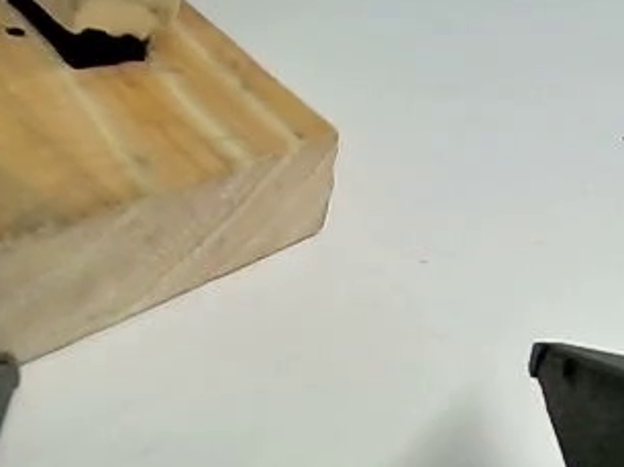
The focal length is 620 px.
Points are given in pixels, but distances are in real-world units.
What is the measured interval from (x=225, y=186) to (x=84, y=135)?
0.086 ft

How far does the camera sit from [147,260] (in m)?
0.111

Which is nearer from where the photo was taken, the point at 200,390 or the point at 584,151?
the point at 200,390

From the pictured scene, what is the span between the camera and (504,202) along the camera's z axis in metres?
0.160

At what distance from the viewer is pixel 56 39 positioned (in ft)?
0.416

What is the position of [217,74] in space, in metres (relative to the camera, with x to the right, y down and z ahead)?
(-0.020, -0.034, 0.135)

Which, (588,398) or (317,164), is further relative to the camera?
(317,164)

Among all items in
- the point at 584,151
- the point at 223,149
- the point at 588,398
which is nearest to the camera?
the point at 588,398

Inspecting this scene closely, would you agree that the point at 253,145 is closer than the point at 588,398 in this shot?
No

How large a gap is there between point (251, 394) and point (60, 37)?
0.262ft

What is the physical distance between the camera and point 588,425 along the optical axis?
0.084 metres

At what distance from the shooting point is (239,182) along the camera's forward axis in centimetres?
11.6

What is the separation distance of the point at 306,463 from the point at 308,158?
0.195 feet

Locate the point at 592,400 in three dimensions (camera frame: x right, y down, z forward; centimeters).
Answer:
(3.8, 2.3, 8.4)

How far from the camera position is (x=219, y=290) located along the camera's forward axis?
0.125 m

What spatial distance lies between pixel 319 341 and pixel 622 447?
58 mm

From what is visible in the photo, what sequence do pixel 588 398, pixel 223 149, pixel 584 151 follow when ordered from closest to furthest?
pixel 588 398
pixel 223 149
pixel 584 151

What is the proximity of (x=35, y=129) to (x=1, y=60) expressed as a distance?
2.3cm

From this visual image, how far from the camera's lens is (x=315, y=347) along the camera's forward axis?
0.119m

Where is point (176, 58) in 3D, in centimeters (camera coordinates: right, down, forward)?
(-2.9, -3.7, 13.5)

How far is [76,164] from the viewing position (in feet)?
0.344

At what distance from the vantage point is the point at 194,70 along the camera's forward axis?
0.438 feet

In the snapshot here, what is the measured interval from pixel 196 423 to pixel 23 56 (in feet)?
0.261
